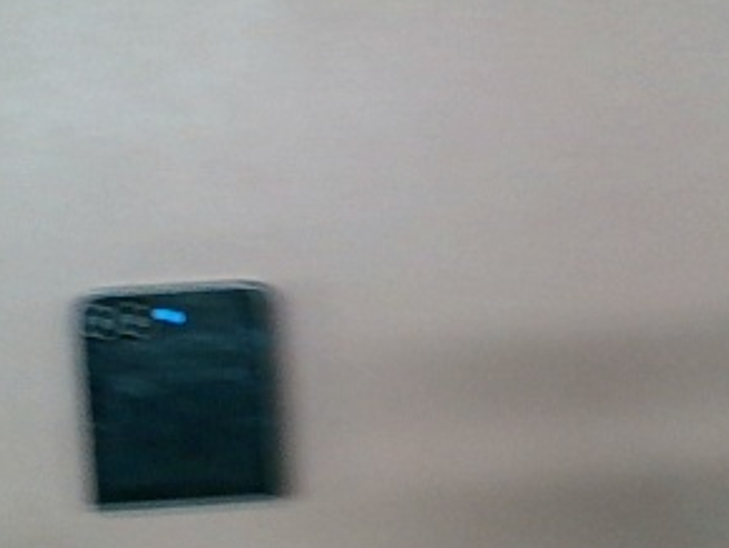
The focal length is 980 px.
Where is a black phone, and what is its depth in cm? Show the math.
Location: (182, 416)
Edges: (172, 285), (188, 500)
Apparent span = sqrt((188 - 172)^2 + (500 - 285)^2) = 216 px
Actual span: about 8.3 cm
Depth = focal length * actual span / apparent span = 980 * 8.3 / 216 = 37.7 cm
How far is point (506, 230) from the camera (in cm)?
36.7
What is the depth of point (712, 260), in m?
0.37
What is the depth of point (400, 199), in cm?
36.5
